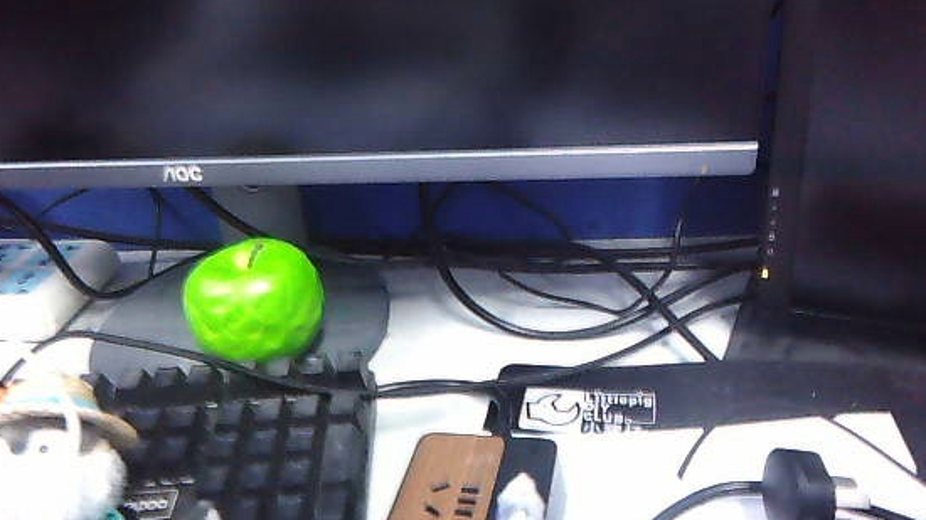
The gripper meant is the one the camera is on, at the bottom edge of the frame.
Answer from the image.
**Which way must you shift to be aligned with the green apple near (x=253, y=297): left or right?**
left

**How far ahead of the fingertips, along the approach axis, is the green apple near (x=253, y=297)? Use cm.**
approx. 27.8 cm

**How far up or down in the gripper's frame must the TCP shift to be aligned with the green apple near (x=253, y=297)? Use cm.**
18.6 cm down

